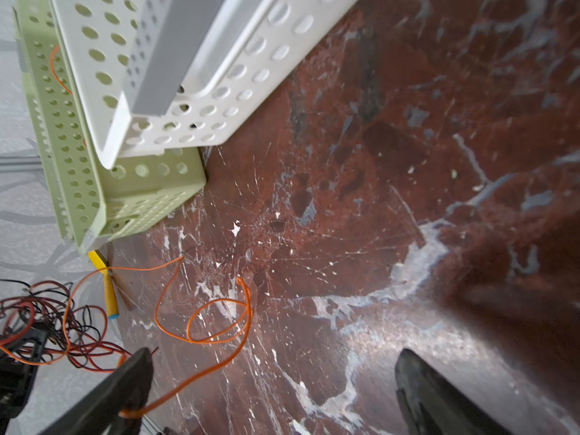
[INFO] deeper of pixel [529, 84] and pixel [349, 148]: Pixel [349, 148].
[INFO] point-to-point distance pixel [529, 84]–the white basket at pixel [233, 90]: 114 mm.
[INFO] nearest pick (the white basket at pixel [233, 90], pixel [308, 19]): Pixel [308, 19].
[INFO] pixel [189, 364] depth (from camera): 332 mm.
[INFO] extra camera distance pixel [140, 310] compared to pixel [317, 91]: 326 mm.
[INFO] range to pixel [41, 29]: 297 mm.
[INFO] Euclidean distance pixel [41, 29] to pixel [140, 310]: 434 mm.
